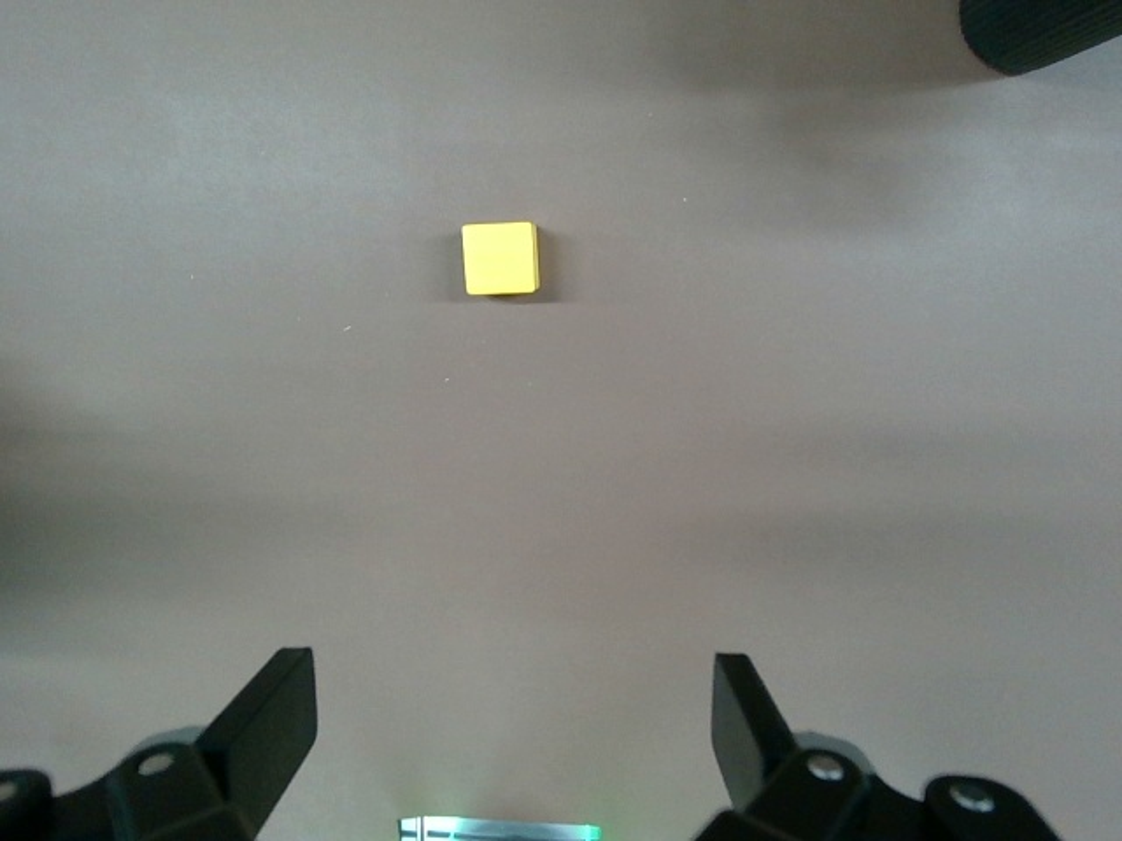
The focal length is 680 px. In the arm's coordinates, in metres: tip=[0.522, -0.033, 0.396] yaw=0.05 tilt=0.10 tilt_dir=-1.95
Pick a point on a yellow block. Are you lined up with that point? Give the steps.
Yellow block: at (500, 249)
Where the gripper would land: (567, 396)
Gap right in the image ≈ -0.045 m
Gap up in the image ≈ 0.114 m
Image right, in the arm's axes = (cos(yaw), sin(yaw)) = (cos(0.05), sin(0.05)) = (0.999, 0.050)
Image up, in the arm's axes = (-sin(yaw), cos(yaw)) = (-0.050, 0.999)
Move = gap right × image right + gap up × image up = -0.045 × (0.999, 0.050) + 0.114 × (-0.050, 0.999) = (-0.051, 0.112) m
New position = tip + move = (0.522, -0.033) + (-0.051, 0.112) = (0.471, 0.079) m
Length of the move = √((-0.051)² + 0.112²) = 0.123 m
Lined up (within 0.02 m)? 0.123 ≥ 0.02, so no
